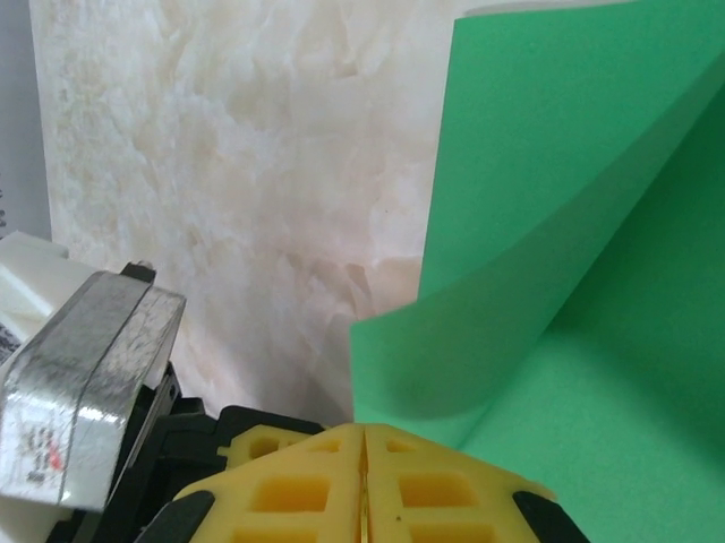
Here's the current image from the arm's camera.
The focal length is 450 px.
Do you think the spot at (x=435, y=320) or the paper located at (x=544, y=260) is closer to the camera? Answer in a sentence.
=> The closer one is the paper located at (x=544, y=260).
Which of the spot at (x=281, y=286) and the spot at (x=137, y=375) is at the front, depth-wise? Tell me briefly.
=> The spot at (x=137, y=375), by the look of it.
From where this photo was taken, how far away is the spot at (x=352, y=427)? Answer in a sentence.
=> The camera is 0.086 metres from the spot at (x=352, y=427).
Where along the depth axis is the spot at (x=227, y=501), counting from the camera? Answer in a sentence.
=> It's 0.061 metres away.
How far is the paper located at (x=544, y=260) to the spot at (x=306, y=378)? Tell me briefly.
=> About 0.117 metres apart.
Next, the distance between the spot at (x=227, y=501) and the spot at (x=276, y=125). Answer in a sentence.
=> I'd say 0.152 metres.
